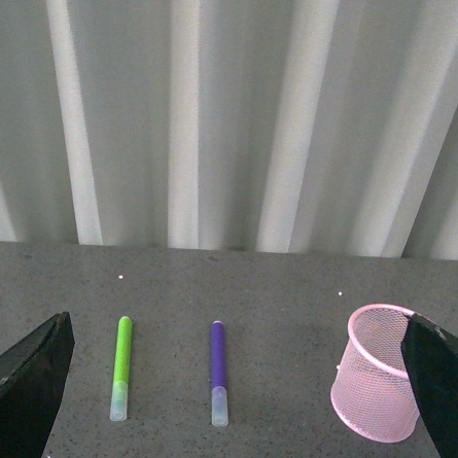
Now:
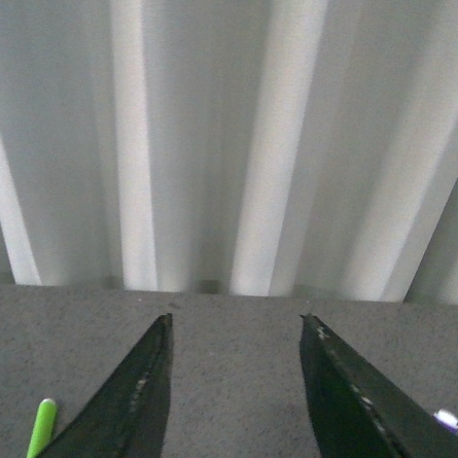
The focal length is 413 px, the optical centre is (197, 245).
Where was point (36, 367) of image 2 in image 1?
[110, 299]
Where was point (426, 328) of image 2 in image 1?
[418, 275]
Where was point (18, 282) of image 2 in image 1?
[82, 242]
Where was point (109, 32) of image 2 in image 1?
[169, 38]
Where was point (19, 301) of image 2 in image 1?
[86, 255]
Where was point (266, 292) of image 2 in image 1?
[286, 249]
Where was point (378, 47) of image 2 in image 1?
[374, 47]
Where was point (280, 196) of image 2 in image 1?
[299, 165]
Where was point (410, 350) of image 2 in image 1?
[405, 290]
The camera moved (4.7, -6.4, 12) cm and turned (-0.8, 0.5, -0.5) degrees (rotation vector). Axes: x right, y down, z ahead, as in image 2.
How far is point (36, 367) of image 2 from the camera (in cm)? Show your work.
Same point in image 1: (110, 299)
Lens distortion: small
With the camera's turn undone = (110, 299) rotated by (0.8, -0.5, 0.5) degrees = (106, 292)
Parallax in y = 292 - 367 = -75 px
Pixels from centre = 292 - 245 = 47 px
Depth = (focal length * move down - pixels from centre * move ahead) / parallax = (413 * (-6.4) - 47 * 12) / (-75) = (-2643.2 - 564) / (-75) = -3207.2 / (-75) = 42.8 cm
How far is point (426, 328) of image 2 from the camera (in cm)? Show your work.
Same point in image 1: (418, 275)
Lens distortion: small
With the camera's turn undone = (418, 275) rotated by (0.8, -0.5, 0.5) degrees = (413, 271)
Parallax in y = 271 - 328 = -57 px
Pixels from centre = 271 - 245 = 26 px
Depth = (focal length * move down - pixels from centre * move ahead) / parallax = (413 * (-6.4) - 26 * 12) / (-57) = (-2643.2 - 312) / (-57) = -2955.2 / (-57) = 51.8 cm
